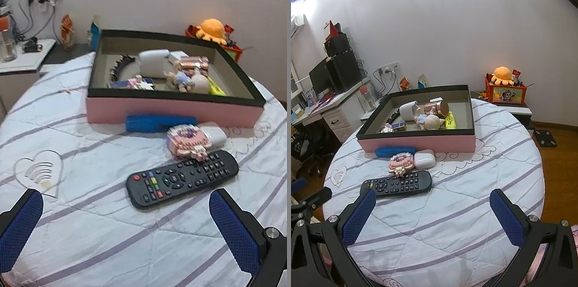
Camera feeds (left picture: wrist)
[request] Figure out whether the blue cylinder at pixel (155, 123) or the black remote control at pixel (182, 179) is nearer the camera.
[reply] The black remote control is nearer.
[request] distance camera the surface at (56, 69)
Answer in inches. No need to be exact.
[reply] 14 inches.
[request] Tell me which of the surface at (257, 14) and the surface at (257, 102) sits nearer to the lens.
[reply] I'd say the surface at (257, 102).
